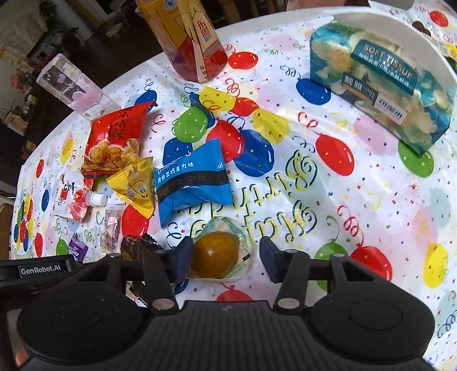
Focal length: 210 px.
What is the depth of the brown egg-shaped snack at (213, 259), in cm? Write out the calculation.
Real size ≈ 4.0 cm
Opposite edges: (212, 278), (217, 231)
Apparent size = √((217 − 212)² + (278 − 231)²) = 47 px
Depth = focal length × real size ÷ apparent size = 210 × 4.0 ÷ 47 = 17.9 cm
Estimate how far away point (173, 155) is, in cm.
23.9
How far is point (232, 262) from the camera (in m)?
0.170
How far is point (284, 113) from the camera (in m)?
0.215
